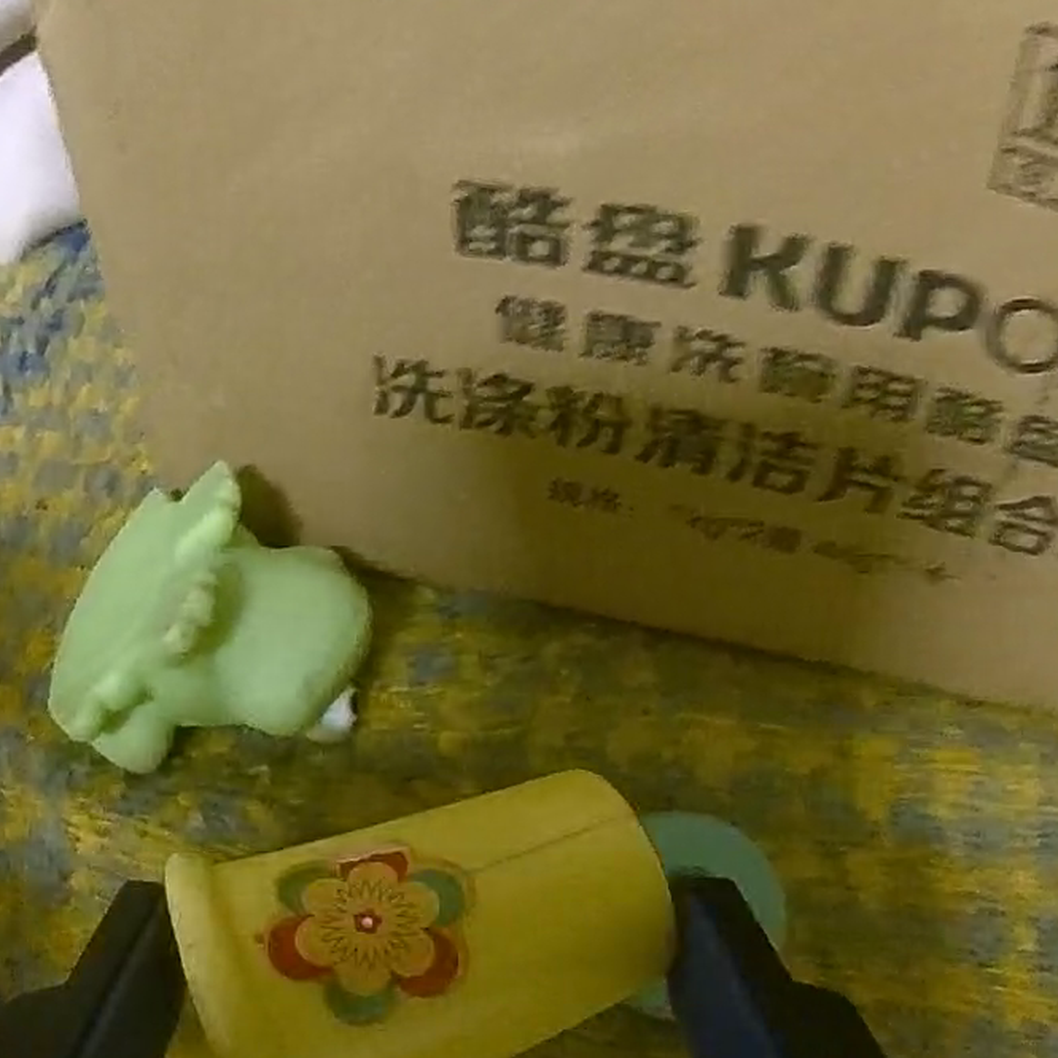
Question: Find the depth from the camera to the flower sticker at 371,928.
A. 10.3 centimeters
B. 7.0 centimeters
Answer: A.

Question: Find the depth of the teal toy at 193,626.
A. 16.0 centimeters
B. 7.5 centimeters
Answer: A.

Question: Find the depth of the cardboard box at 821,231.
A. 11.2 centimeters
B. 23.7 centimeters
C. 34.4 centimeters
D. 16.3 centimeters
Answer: A.

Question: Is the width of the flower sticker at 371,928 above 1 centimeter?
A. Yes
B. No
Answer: A.

